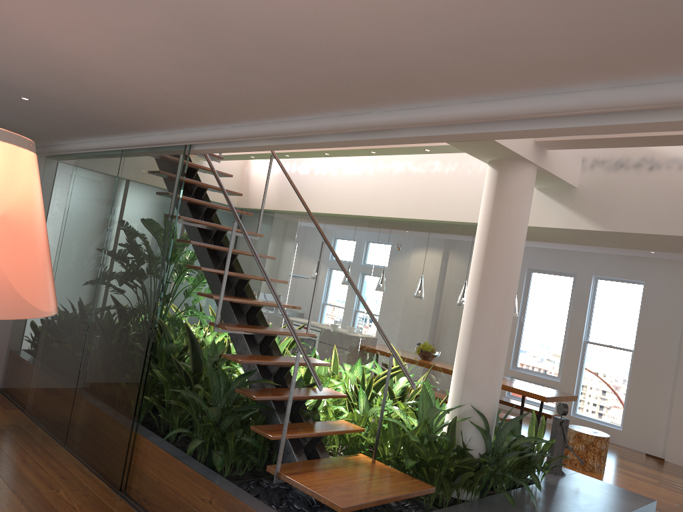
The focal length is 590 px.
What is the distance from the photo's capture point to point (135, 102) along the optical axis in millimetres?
3204

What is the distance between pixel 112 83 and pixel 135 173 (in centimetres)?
147

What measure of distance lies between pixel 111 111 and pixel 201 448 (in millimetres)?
2210

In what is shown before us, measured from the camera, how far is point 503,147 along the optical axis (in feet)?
11.9

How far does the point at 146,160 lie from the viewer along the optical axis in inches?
166

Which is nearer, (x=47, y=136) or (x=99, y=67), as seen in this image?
(x=99, y=67)

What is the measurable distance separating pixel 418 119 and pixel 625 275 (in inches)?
289

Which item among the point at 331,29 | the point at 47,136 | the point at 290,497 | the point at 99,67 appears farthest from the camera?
the point at 47,136

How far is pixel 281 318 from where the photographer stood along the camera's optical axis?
672 centimetres

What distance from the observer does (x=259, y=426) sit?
3384 mm

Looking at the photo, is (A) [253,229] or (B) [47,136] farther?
(A) [253,229]

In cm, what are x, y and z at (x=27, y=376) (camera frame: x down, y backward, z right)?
(107, -523, -278)

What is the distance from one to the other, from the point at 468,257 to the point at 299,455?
8.01 feet

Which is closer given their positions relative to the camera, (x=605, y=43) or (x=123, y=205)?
(x=605, y=43)

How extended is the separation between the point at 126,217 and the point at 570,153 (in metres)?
3.24

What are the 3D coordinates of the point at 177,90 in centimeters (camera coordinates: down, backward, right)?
(-79, -282, -78)

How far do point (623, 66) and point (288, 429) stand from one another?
101 inches

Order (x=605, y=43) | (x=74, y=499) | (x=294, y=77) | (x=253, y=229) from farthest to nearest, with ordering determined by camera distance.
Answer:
(x=253, y=229)
(x=74, y=499)
(x=294, y=77)
(x=605, y=43)

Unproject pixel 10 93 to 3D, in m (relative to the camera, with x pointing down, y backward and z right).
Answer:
(-0.97, -3.52, -1.97)

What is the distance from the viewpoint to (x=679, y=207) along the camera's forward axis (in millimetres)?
3896

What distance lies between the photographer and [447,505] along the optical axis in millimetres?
3662

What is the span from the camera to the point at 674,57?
1612 millimetres

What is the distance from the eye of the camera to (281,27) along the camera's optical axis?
6.14 feet
